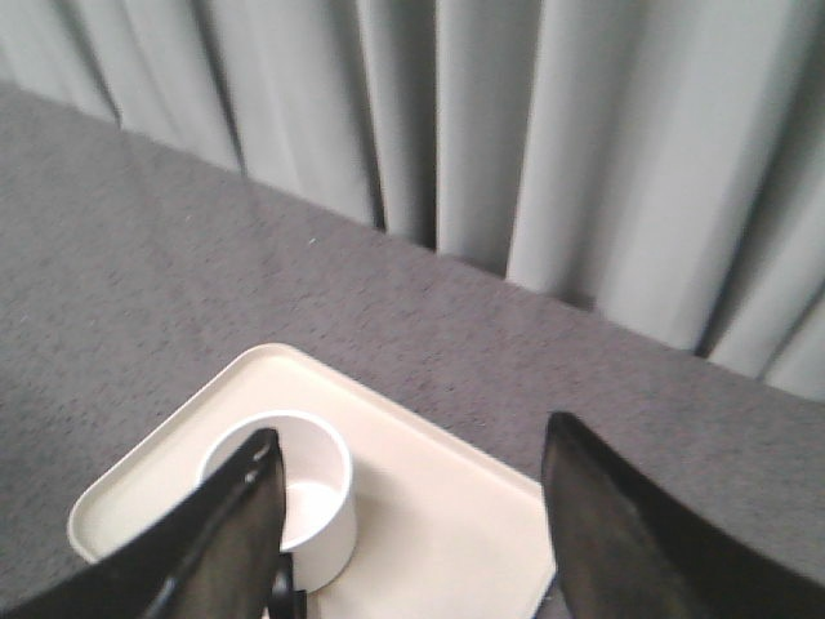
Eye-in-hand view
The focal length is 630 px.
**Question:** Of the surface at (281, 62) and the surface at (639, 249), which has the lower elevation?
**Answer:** the surface at (639, 249)

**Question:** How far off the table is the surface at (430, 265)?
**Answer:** about 0.0 inches

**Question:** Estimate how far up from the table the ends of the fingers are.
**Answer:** about 13.1 inches

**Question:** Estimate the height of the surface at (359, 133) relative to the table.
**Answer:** about 3.8 inches

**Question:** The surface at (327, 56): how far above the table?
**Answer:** about 7.0 inches

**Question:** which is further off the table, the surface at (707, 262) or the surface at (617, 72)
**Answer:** the surface at (617, 72)

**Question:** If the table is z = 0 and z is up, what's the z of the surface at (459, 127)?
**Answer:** about 5.6 inches

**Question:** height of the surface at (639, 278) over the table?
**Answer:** about 2.0 inches

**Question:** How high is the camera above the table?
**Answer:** about 17.2 inches

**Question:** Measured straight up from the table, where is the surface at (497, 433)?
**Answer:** about 0.0 inches

